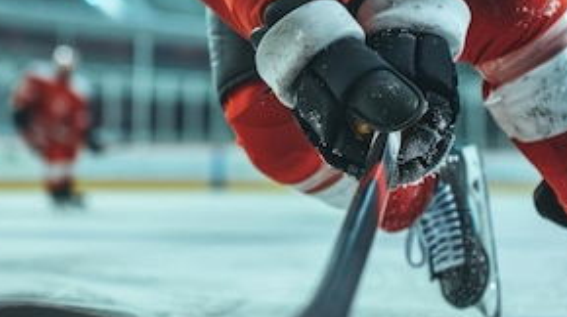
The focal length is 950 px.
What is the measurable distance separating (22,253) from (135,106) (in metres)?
9.41

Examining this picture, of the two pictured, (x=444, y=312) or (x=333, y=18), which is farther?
(x=444, y=312)

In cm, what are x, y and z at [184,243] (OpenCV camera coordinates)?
(-32, 28, 313)

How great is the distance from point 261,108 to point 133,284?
0.65m

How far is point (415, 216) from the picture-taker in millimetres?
1479

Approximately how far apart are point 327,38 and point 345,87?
0.06 meters

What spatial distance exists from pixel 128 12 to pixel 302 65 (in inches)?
505

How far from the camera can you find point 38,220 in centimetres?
489

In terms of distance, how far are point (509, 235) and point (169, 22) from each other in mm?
9857

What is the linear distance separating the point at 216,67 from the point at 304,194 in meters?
0.26

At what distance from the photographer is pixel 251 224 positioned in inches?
170

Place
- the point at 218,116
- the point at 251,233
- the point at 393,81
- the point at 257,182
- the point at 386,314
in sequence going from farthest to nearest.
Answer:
the point at 218,116
the point at 257,182
the point at 251,233
the point at 386,314
the point at 393,81

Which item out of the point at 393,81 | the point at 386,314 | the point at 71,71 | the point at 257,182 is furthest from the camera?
the point at 257,182

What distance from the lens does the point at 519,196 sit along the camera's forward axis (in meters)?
8.00

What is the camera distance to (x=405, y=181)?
1025 mm

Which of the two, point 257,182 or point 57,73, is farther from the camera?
point 257,182

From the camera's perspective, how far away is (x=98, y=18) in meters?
12.2

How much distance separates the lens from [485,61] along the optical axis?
1.28m

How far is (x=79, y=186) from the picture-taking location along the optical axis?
9.37 meters

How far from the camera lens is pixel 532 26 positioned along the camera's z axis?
1234mm

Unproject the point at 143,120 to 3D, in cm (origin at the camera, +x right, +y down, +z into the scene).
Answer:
(-179, -49, 1208)

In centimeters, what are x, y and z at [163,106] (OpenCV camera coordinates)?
(-155, -67, 1218)
